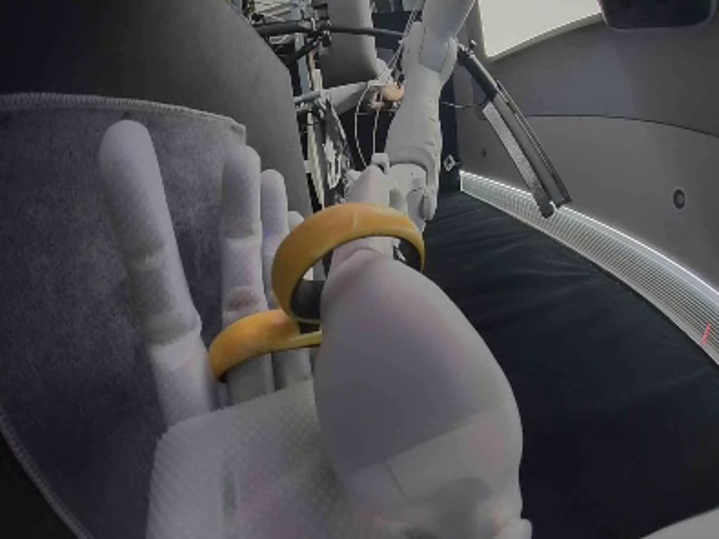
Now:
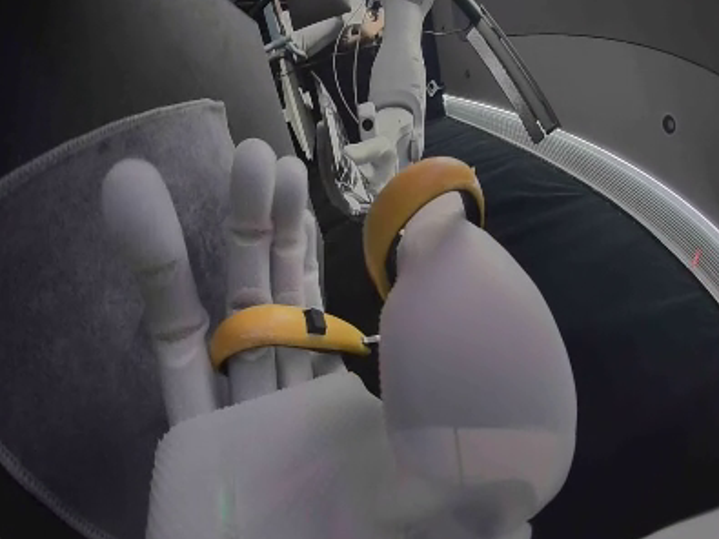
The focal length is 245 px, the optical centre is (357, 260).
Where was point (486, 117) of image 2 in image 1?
[500, 195]
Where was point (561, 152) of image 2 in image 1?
[572, 232]
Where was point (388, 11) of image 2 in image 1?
[409, 77]
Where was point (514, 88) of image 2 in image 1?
[526, 162]
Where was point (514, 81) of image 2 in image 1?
[526, 155]
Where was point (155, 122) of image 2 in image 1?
[177, 118]
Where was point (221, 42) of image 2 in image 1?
[251, 75]
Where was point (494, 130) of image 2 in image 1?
[506, 208]
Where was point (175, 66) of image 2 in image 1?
[206, 78]
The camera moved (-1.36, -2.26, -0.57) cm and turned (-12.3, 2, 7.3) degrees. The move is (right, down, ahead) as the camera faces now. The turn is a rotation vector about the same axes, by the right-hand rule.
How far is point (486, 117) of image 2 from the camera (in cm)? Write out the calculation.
Match in image 1: (500, 195)
Lens distortion: too large to triangulate
Depth: about 195.6 cm
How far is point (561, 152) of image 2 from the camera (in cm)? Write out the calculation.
Match in image 1: (572, 232)
Lens distortion: too large to triangulate
Depth: about 129.7 cm
